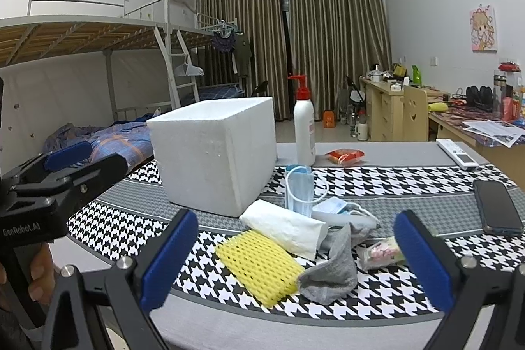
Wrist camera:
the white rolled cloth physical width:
4.7 cm
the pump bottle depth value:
50.2 cm
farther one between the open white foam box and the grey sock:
the open white foam box
